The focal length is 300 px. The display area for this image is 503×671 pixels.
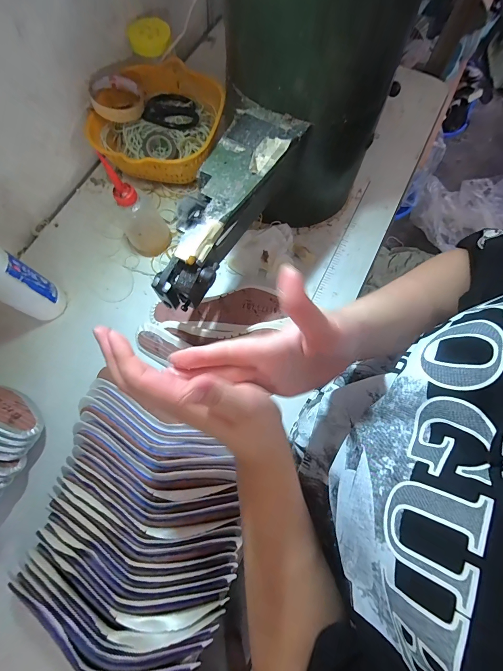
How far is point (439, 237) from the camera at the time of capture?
1.318 m

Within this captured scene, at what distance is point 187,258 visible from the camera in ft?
0.999

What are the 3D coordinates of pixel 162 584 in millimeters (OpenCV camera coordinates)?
(-93, 258, 315)

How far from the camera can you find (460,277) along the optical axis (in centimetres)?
33.0

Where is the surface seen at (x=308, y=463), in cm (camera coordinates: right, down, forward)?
(6.3, 14.0, 33.4)

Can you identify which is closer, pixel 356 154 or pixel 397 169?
pixel 356 154

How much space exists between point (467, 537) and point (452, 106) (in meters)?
1.801

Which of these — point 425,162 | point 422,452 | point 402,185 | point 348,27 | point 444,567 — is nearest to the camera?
point 444,567

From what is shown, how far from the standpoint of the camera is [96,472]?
1.197 ft

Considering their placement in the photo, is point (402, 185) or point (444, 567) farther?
point (402, 185)

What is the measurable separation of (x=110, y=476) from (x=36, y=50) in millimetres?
572

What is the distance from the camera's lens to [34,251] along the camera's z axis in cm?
50.3

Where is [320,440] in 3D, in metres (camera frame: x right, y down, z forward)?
(0.076, 0.116, 0.335)

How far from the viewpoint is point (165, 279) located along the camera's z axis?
1.064ft

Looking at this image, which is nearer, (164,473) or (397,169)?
(164,473)

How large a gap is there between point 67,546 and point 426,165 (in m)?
1.483

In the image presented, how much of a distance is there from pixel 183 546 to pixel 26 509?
0.231m

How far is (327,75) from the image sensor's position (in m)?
0.312

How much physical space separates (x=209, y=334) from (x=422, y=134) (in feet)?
1.946

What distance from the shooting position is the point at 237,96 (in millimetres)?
374

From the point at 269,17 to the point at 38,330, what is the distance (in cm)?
48.3

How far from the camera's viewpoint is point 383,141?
1.924 ft

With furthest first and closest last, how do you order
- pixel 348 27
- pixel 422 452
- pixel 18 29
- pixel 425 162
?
pixel 425 162 > pixel 18 29 > pixel 348 27 > pixel 422 452
